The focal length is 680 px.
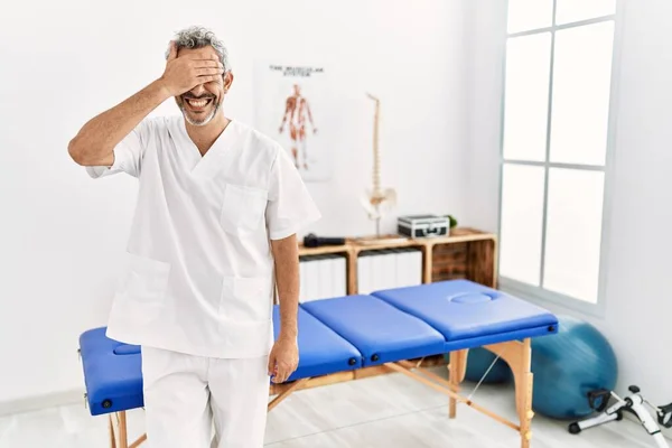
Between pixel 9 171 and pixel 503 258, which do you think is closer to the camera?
pixel 9 171

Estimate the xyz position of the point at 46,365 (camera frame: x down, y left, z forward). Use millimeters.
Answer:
(665, 1358, 3195)

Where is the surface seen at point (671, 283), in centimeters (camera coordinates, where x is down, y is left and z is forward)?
(25, -142, 287)

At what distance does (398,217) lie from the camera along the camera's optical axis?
3852 mm

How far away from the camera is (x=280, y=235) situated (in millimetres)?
1771

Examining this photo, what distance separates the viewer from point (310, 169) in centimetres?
360

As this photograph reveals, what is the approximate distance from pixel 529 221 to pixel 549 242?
0.19 metres

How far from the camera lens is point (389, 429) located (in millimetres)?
3008

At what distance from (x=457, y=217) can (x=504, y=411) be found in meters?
1.29

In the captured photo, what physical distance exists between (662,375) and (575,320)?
42 centimetres

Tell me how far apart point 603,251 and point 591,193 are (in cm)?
29

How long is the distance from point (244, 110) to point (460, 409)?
1.79 m

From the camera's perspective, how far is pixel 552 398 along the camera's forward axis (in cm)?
296

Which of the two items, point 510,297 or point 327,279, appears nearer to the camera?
point 510,297

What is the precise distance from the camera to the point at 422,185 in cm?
393

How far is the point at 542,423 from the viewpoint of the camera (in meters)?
3.04

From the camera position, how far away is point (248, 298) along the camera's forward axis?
1.78 m

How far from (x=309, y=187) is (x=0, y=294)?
1.57 meters

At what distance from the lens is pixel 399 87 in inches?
149

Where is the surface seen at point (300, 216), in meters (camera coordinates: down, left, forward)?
(-0.02, 0.09, 1.79)
